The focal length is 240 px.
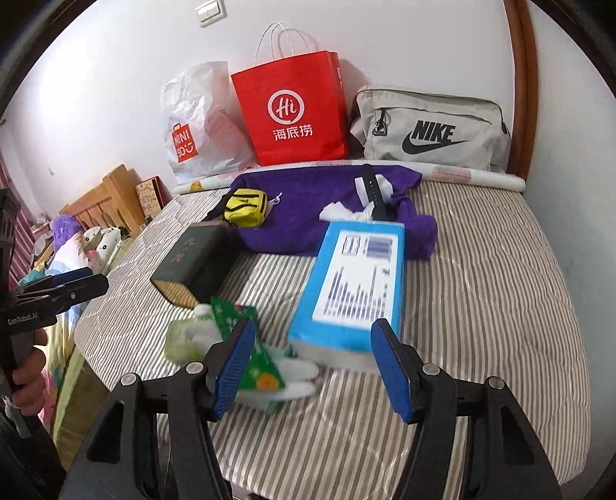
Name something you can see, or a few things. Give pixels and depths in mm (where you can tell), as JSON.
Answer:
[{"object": "crumpled green printed wrapper", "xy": [258, 348]}, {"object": "printed label", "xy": [354, 284], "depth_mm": 207}]

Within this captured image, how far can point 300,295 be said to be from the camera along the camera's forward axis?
287 millimetres

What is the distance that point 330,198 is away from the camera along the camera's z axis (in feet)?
1.357

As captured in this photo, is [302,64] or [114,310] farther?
[302,64]

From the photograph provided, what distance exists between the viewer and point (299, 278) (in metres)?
0.305

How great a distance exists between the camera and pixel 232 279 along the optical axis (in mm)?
326

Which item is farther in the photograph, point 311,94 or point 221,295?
point 311,94

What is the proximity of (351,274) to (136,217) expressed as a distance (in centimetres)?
107.9

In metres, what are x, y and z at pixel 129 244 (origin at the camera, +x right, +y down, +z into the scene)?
(-0.912, -0.084, 0.922)

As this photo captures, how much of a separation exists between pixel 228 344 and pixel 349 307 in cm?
12.0

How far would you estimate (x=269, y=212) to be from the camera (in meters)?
0.416

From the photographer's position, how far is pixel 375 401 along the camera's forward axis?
0.184m

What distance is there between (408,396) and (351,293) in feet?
0.449

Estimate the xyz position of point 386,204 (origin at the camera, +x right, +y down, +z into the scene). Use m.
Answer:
(0.108, -0.083, 0.330)

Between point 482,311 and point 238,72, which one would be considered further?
point 238,72

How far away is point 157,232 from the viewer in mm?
485

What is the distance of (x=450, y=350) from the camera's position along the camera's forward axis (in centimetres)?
19.8

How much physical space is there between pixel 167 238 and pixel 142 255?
0.073 metres
